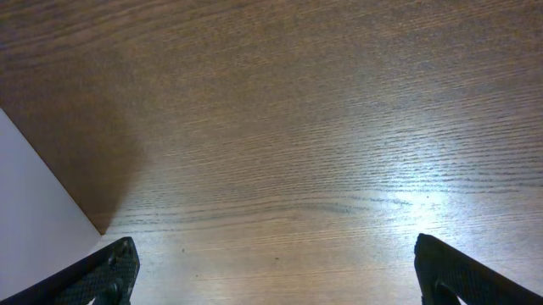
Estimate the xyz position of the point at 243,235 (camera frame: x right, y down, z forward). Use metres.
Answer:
(-0.023, 0.079, 0.257)

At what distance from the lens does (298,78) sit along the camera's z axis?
186 mm

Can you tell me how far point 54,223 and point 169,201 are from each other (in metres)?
0.098

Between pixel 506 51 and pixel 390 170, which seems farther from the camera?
pixel 390 170

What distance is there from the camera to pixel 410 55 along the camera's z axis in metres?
0.172

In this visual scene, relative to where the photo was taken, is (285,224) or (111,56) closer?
(111,56)

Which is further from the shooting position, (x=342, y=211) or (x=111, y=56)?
(x=342, y=211)

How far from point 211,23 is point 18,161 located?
0.195m

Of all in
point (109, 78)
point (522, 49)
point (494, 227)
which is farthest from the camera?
point (494, 227)

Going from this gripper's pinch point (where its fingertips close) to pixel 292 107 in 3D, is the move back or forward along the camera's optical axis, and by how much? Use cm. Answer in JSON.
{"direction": "forward", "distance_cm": 10.1}

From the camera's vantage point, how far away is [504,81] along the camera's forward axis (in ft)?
0.571

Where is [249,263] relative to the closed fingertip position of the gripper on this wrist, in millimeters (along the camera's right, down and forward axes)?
(-20, 78, 180)

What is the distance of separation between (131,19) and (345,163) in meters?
0.180

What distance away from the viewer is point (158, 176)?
23.5cm

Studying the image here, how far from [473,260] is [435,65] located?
140 mm

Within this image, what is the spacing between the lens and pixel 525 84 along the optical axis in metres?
0.173

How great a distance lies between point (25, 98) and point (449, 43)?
12.04 inches

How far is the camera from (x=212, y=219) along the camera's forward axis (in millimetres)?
251

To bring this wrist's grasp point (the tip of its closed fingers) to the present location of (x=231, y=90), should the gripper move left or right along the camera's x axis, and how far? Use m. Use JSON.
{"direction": "left", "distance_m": 0.026}

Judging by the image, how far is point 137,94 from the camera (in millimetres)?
202

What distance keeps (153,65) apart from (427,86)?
18.6 centimetres

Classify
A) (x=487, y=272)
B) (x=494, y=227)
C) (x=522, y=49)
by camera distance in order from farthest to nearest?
(x=494, y=227) → (x=522, y=49) → (x=487, y=272)

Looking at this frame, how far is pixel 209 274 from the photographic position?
28.8 cm

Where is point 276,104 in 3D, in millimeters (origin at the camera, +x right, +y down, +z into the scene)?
(5, -33, 196)

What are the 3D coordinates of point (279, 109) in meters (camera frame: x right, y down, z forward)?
(0.007, -0.030, 0.197)

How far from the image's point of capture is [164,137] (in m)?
0.217

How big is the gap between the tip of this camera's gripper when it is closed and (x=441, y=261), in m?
0.053
